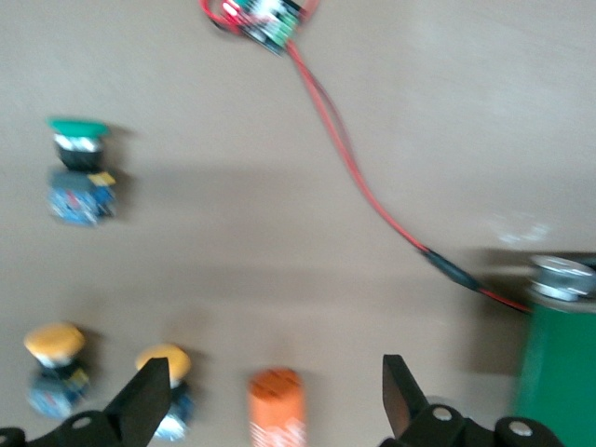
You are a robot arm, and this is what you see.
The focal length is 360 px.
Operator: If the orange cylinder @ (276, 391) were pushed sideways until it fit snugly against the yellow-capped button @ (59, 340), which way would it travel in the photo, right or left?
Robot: Left
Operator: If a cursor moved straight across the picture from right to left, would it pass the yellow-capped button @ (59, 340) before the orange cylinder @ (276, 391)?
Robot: No
